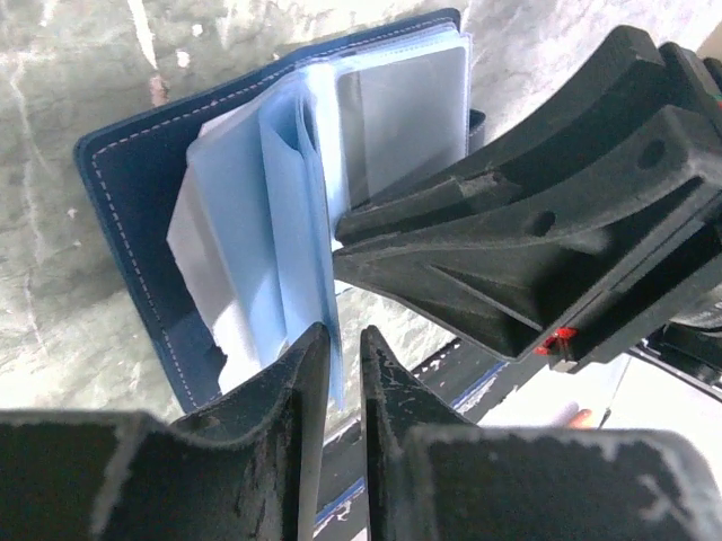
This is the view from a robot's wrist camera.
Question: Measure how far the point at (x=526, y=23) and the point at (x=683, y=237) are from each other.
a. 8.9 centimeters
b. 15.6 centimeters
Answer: b.

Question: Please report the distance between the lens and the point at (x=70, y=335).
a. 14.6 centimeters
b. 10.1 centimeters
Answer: a.

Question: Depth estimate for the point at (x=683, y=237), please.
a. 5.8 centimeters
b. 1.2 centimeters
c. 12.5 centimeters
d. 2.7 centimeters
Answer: c.

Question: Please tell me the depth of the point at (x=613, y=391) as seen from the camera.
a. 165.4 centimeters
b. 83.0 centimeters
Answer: b.

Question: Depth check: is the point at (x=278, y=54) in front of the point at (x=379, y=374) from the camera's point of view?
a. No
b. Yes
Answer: a.

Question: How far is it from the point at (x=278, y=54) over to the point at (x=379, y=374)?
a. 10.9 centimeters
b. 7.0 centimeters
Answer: a.

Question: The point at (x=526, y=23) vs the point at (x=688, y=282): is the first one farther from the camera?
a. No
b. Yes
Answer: b.

